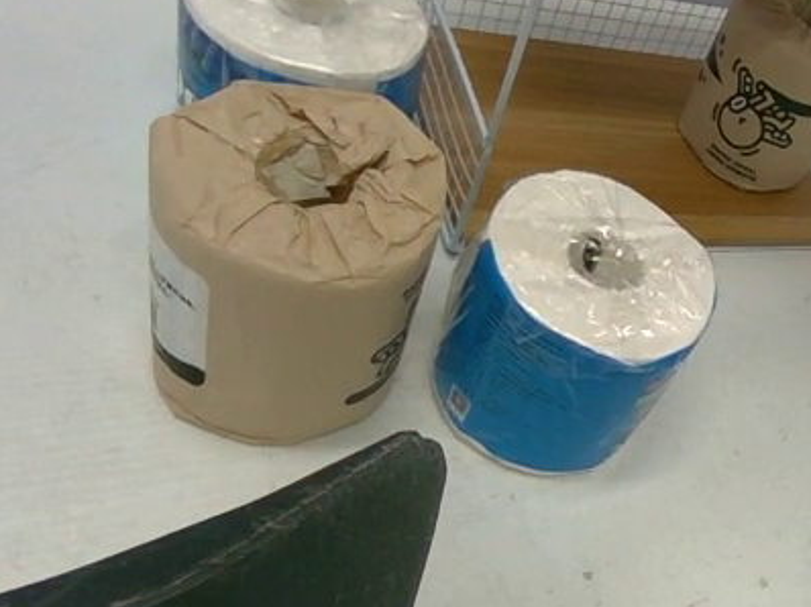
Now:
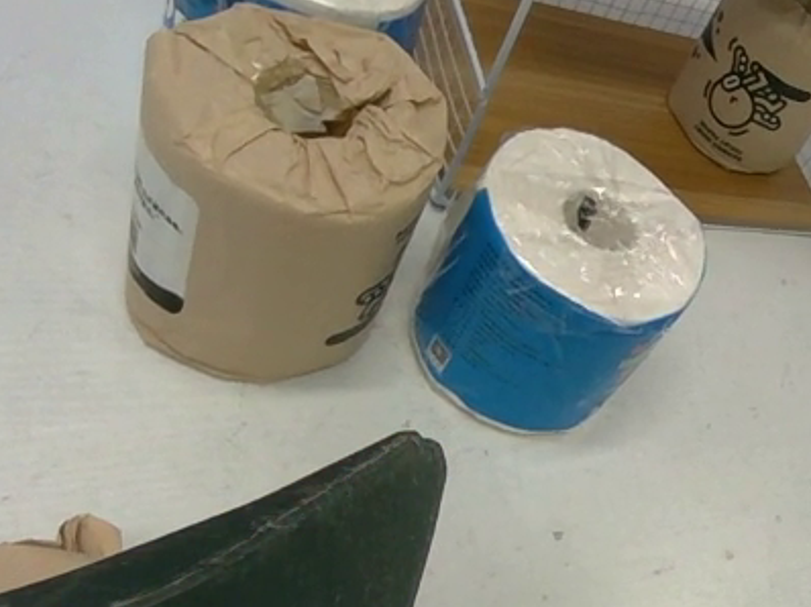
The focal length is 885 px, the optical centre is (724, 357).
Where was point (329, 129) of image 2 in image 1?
[332, 194]
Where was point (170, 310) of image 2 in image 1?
[193, 383]
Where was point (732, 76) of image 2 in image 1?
[738, 97]
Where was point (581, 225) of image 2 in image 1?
[587, 266]
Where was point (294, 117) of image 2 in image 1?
[297, 185]
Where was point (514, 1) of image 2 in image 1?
[512, 41]
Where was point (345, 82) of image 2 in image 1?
[343, 147]
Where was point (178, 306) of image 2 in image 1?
[200, 379]
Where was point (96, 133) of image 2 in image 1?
[119, 213]
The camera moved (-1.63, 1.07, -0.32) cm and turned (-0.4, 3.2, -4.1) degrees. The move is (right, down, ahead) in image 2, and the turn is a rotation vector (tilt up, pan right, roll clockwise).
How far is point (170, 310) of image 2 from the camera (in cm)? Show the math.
Match in image 1: (193, 383)
Lens distortion: small
Without the rotation = (193, 383) rotated by (0.4, -3.2, 4.1) degrees = (123, 336)
Disparity in x = 123 − 170 = -47 px
Pixels from centre = 123 − 724 = -601 px
Depth = (focal length × move right − pixels from centre × move ahead) ÷ disparity = (885 × (-1.63) − (-601) × (-0.32)) ÷ (-47) = (-1442.55 − 192.32) ÷ (-47) = -1634.87 ÷ (-47) = 34.8 cm
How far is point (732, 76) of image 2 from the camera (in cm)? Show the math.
Match in image 1: (738, 97)
Lens distortion: small
Without the rotation = (738, 97) rotated by (0.4, -3.2, 4.1) degrees = (707, 90)
Disparity in x = 707 − 732 = -25 px
Pixels from centre = 707 − 724 = -17 px
Depth = (focal length × move right − pixels from centre × move ahead) ÷ disparity = (885 × (-1.63) − (-17) × (-0.32)) ÷ (-25) = (-1442.55 − 5.44) ÷ (-25) = -1447.99 ÷ (-25) = 57.9 cm
